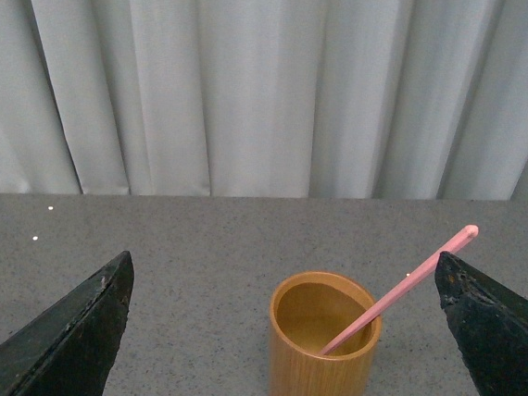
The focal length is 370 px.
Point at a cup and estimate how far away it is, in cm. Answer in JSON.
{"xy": [315, 303], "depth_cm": 31.9}
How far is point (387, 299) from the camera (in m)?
0.26
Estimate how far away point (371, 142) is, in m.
0.59
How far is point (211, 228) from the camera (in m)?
0.56
